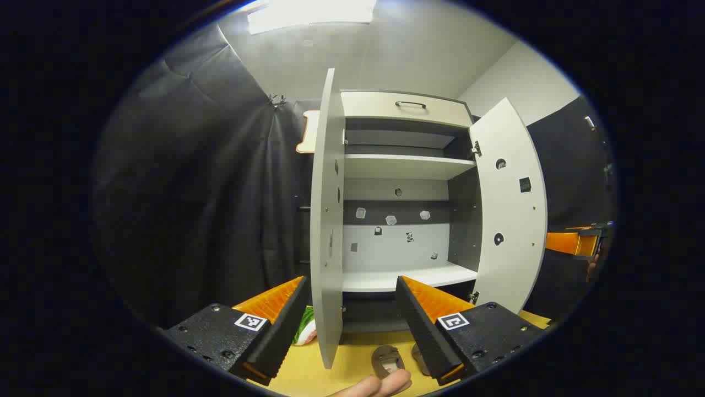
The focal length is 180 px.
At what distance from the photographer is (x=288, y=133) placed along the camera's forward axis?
2.732 feet

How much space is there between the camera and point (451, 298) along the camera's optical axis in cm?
9.0

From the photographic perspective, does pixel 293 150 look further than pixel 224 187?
Yes

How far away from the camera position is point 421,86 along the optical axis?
4.943 ft

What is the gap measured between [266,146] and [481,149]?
37.23 inches

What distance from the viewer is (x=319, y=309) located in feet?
0.69

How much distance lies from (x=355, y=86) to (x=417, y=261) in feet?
6.68

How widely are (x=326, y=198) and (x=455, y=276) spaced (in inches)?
21.10

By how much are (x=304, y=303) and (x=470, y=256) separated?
64.0 cm

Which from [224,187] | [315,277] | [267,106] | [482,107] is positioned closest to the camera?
[315,277]

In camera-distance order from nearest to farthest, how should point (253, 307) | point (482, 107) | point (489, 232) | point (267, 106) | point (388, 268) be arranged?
point (253, 307)
point (489, 232)
point (388, 268)
point (267, 106)
point (482, 107)

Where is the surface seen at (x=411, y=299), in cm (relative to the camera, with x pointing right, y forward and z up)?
(4.1, 10.0, -7.8)

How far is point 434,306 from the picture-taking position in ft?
0.28

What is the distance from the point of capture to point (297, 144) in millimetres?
821

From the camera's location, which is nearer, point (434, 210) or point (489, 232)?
point (489, 232)

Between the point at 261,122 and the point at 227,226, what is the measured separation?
0.61 m

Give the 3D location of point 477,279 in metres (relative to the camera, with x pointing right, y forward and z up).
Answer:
(0.425, 0.428, -0.300)

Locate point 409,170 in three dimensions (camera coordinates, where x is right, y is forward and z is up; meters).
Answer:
(0.220, 0.637, 0.132)

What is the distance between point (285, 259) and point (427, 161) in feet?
2.53

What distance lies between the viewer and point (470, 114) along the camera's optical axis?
52.3 centimetres

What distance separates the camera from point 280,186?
79.8 centimetres

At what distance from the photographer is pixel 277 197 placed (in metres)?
0.79

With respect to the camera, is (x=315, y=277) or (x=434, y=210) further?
(x=434, y=210)
